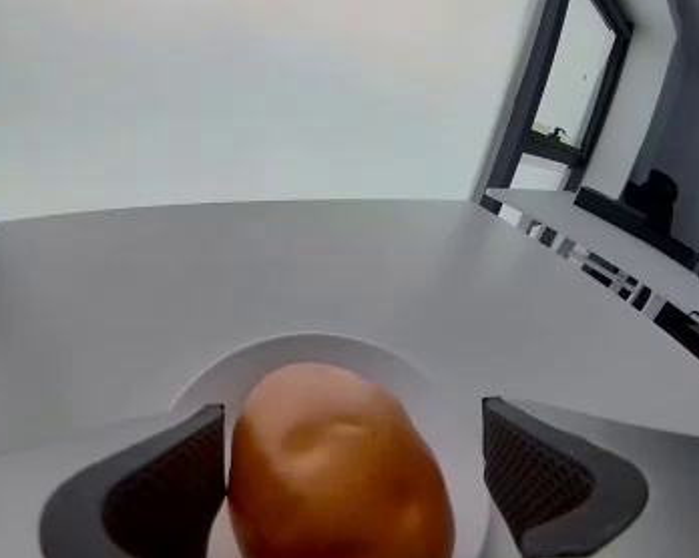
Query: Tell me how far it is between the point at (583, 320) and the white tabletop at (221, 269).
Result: 43.3 cm
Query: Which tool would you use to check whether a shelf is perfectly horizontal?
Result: A spirit level
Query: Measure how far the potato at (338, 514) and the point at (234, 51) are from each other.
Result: 73.2 cm
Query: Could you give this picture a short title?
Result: Within the Gripper's Reach
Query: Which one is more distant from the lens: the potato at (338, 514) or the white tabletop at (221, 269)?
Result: the white tabletop
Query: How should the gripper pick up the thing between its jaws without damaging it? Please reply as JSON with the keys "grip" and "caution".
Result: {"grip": "Close both jaws evenly around its widest sides, then lift straight up", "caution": "Squeeze gently, as the smooth, rounded surface could slip or bruise"}
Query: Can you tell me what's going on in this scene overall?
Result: A gripper with two dark, textured jaws is poised around a rounded orange-brown item that looks like a potato, on a pale round plate or disc. It rests on a light-coloured table in front of a plain white surface. A dark-framed window and another table with dark items on it are off to the right.
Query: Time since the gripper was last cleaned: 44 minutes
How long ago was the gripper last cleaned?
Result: 44 minutes ago
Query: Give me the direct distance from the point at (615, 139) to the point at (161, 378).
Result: 208.2 cm
